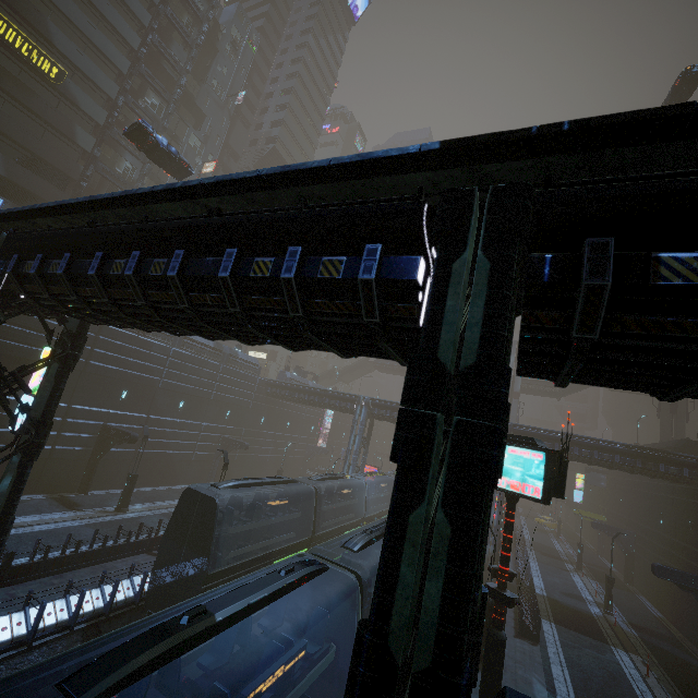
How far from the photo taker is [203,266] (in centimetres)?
642

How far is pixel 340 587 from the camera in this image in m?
9.84

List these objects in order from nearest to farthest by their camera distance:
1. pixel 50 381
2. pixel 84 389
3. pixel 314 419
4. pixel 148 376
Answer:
pixel 50 381, pixel 84 389, pixel 148 376, pixel 314 419

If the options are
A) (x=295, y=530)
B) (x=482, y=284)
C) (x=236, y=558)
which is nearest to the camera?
(x=482, y=284)

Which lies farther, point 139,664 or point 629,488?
point 629,488

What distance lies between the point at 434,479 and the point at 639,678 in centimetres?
2405

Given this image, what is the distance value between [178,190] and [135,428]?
27671mm

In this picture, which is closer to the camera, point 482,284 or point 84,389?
point 482,284

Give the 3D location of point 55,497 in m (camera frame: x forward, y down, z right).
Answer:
(23.00, 9.81, -19.37)

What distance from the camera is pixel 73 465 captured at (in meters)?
24.7

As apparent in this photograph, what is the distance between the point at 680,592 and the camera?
83.0 ft

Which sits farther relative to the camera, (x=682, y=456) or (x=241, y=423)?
(x=241, y=423)

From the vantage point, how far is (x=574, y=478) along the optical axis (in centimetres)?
7081

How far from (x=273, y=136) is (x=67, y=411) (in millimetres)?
46022

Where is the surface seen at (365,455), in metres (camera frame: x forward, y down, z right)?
(37.38, 11.39, 1.81)

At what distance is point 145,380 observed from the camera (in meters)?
28.5

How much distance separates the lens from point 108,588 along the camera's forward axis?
13586 mm

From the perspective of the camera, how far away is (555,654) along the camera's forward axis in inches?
696

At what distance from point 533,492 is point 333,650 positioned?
6698 millimetres

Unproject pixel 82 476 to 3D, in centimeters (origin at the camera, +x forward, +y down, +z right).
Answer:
(2527, 920, -1930)

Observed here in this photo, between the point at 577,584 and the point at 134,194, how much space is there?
4137 centimetres

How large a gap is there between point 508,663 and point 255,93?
232 ft

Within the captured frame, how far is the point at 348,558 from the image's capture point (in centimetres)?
1286
